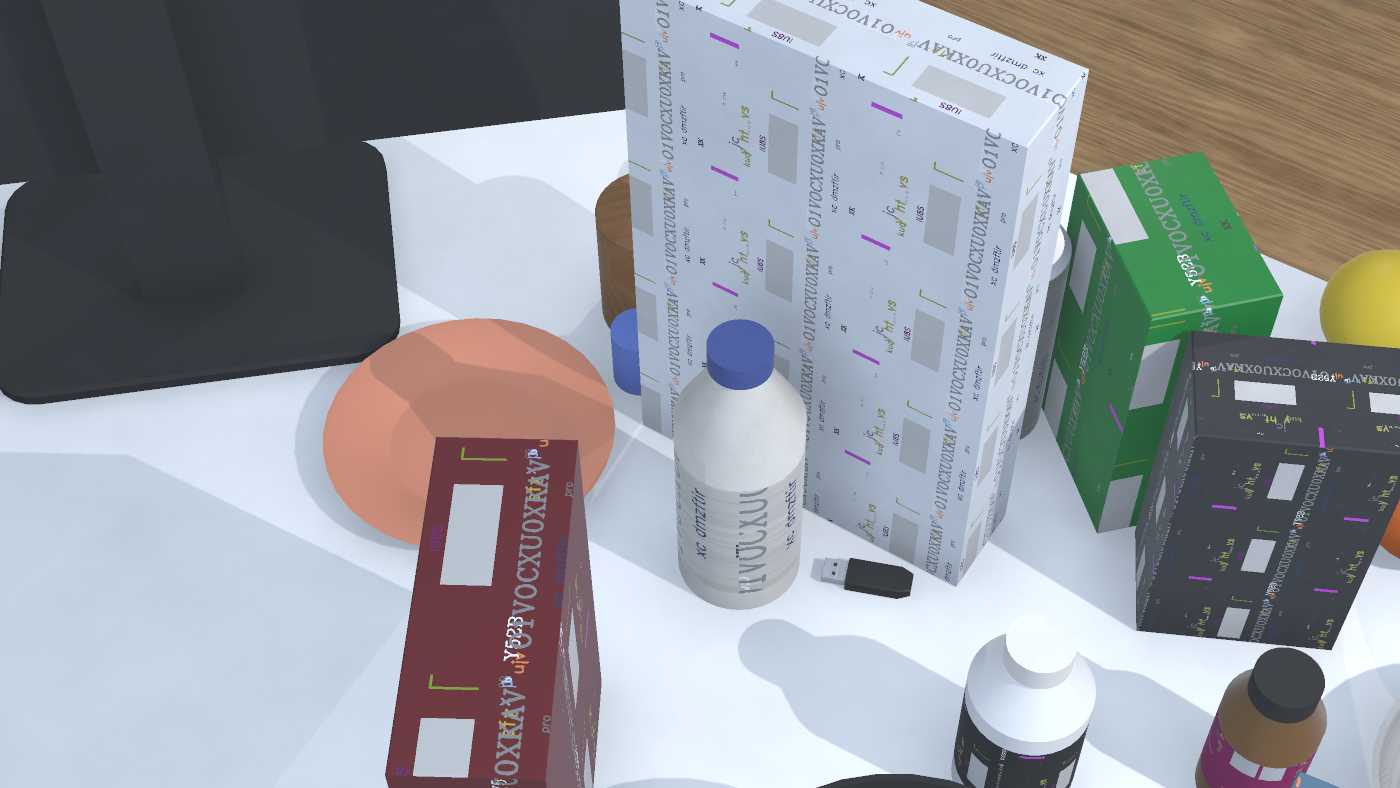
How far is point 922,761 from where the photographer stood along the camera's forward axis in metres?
0.933

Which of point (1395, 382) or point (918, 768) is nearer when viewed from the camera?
point (1395, 382)

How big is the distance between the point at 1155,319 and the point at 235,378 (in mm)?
495

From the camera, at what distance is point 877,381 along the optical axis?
911mm

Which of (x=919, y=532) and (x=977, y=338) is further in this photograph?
(x=919, y=532)

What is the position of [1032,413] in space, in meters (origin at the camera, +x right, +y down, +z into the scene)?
(0.172, 0.010, 1.032)

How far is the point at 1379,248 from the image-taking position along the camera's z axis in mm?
2068

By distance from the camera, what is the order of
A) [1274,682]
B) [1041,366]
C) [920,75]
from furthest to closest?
[1041,366], [1274,682], [920,75]

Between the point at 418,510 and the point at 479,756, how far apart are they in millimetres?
310

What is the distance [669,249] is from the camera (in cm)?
93.4

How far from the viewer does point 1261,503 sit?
0.883 meters

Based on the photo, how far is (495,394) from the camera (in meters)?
1.068

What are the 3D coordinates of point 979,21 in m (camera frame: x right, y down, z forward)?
(0.322, -0.430, 2.296)

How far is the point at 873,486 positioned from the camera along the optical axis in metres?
0.973

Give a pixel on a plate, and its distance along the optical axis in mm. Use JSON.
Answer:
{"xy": [457, 399], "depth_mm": 1066}

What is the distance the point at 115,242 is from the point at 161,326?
0.240ft

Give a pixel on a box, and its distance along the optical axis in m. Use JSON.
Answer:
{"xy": [500, 624], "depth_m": 0.754}

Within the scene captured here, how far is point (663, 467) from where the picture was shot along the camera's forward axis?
1041 millimetres

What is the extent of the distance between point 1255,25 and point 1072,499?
142.0 centimetres
